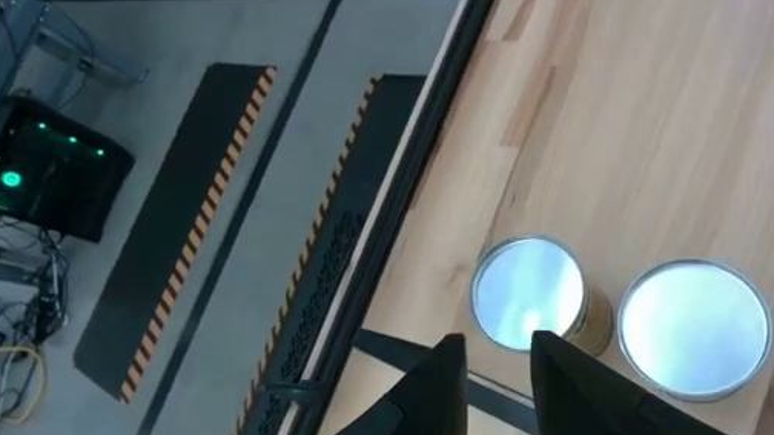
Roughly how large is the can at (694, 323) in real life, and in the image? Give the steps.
Real size ≈ 6.8 cm
Edges: (694, 260), (694, 400)
Apparent size = 400 - 260 = 140 px
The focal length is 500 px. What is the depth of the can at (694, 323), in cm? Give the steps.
Distance = focal length × real size / apparent size = 500 × 6.8 / 140 = 24.3 cm
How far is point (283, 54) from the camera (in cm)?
206.4
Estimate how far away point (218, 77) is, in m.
2.18
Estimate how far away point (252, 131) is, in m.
2.01
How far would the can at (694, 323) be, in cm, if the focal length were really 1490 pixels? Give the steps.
Distance = focal length × real size / apparent size = 1490 × 6.8 / 140 = 72.4 cm
